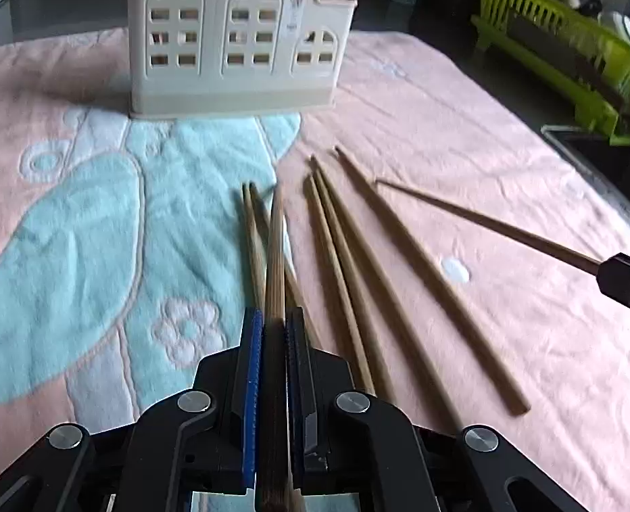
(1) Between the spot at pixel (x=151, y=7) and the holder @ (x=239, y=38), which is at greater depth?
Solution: The holder @ (x=239, y=38), it's more distant.
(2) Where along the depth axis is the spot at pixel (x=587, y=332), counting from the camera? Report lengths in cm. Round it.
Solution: Estimated at 25 cm.
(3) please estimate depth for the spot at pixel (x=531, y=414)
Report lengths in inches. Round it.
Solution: 8 in.
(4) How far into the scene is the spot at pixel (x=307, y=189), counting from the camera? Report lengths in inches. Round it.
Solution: Looks like 12 in.
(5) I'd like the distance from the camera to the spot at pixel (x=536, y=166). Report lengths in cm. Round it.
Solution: Around 40 cm.
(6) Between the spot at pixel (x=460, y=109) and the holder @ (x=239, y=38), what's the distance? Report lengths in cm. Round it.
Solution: That's roughly 28 cm.
